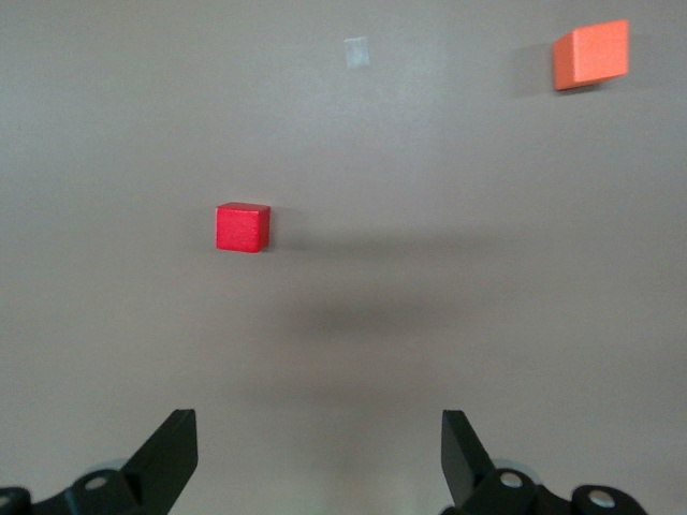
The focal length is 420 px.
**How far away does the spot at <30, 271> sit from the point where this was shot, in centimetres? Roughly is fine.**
55

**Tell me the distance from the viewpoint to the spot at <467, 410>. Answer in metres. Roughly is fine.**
0.55

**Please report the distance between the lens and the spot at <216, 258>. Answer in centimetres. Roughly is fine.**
52

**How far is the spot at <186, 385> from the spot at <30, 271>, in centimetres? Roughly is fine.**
25

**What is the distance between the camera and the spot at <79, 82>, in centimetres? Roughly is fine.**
48

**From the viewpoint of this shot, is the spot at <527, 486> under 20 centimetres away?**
Yes.

